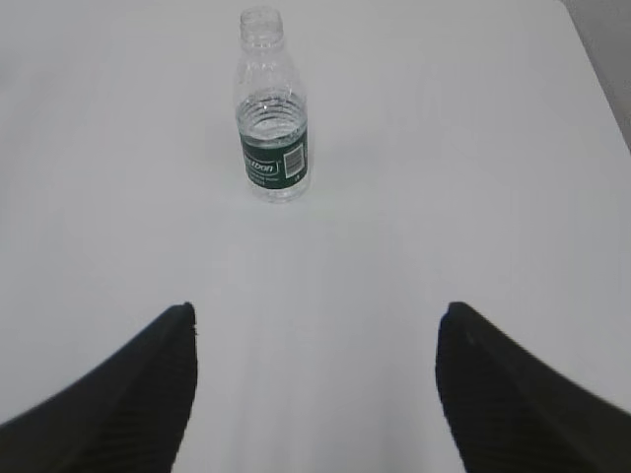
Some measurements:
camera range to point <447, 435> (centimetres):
34
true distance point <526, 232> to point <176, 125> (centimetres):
37
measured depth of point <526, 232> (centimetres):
44
